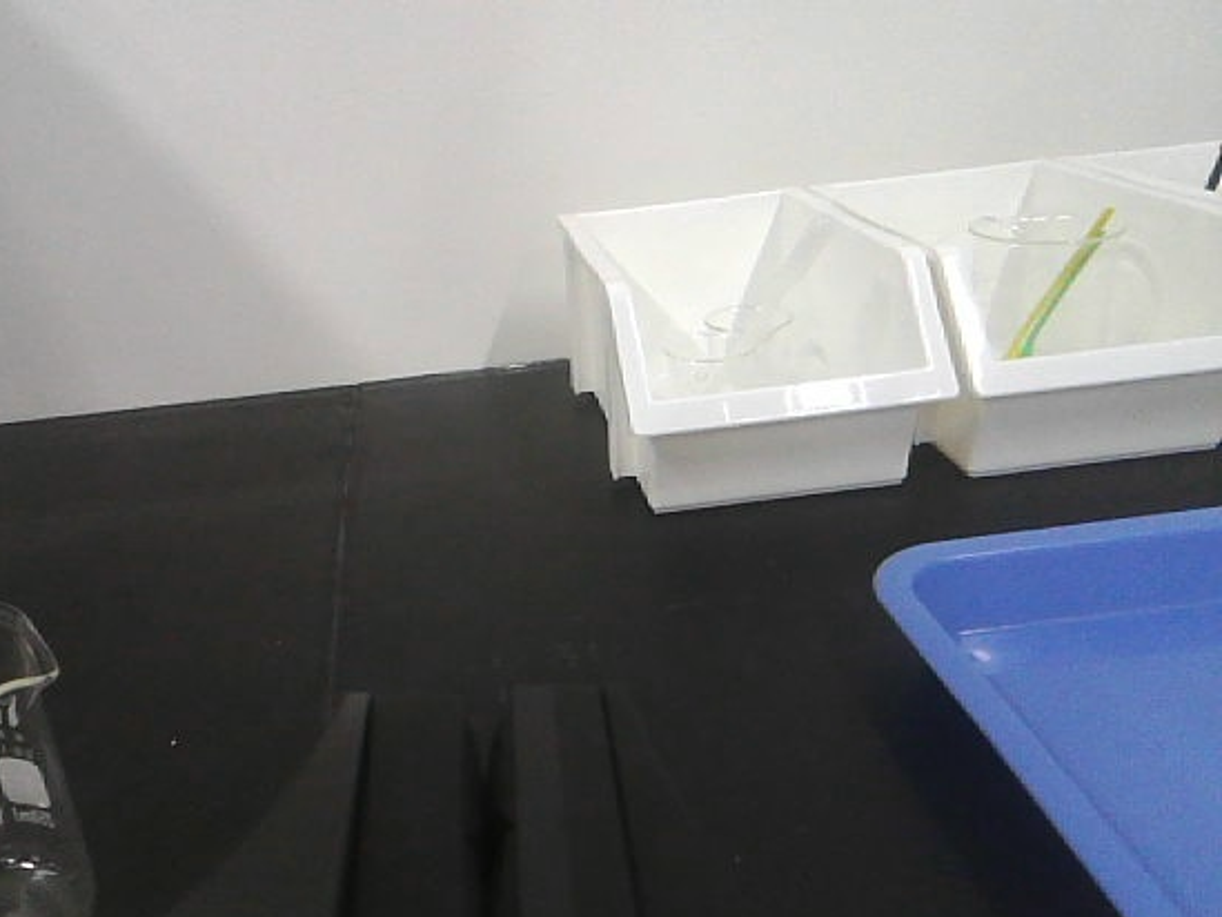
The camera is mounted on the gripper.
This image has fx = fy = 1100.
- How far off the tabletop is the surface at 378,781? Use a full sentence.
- The surface at 378,781 is 19.2 centimetres above the tabletop.
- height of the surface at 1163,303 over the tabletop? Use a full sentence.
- Relative to the tabletop, the height of the surface at 1163,303 is 6.0 centimetres.
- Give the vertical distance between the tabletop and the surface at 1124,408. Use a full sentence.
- Relative to the tabletop, the height of the surface at 1124,408 is 3.0 centimetres.
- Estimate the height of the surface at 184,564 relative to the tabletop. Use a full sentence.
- Relative to the tabletop, the height of the surface at 184,564 is 0.0 centimetres.
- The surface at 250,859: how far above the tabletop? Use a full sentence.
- Measured up from the tabletop, the surface at 250,859 is at 19.5 centimetres.
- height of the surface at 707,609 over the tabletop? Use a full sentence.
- The surface at 707,609 is 0.0 centimetres above the tabletop.
